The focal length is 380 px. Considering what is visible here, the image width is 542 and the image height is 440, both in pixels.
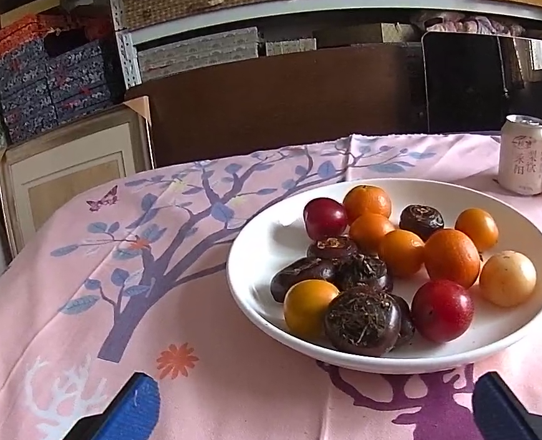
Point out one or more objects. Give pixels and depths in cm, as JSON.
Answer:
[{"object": "pale yellow fruit", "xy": [508, 278], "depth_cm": 21.8}, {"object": "white plate", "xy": [258, 272], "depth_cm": 30.3}, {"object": "drink can", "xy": [524, 155], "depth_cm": 37.1}]

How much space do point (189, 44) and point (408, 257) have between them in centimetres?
112.0

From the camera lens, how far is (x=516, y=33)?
1.10 meters

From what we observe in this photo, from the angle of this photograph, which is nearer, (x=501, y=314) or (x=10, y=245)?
(x=501, y=314)

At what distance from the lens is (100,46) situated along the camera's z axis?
1157 mm

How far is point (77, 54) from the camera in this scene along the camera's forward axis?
3.822ft

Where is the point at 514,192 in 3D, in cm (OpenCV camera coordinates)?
(29.3, -4.2, 40.1)

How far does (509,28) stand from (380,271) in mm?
1392

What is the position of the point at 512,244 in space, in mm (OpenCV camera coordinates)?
(203, 16, 278)

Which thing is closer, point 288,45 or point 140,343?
point 140,343

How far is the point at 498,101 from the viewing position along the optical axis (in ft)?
3.33

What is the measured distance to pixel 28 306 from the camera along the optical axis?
1.086 ft

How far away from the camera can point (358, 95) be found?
3.708 feet

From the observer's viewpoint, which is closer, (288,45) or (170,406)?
(170,406)

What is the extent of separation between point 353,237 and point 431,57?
93.5 centimetres

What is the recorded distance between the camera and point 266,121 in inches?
45.99

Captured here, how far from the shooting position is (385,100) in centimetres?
112.7

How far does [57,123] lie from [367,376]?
4.729 feet
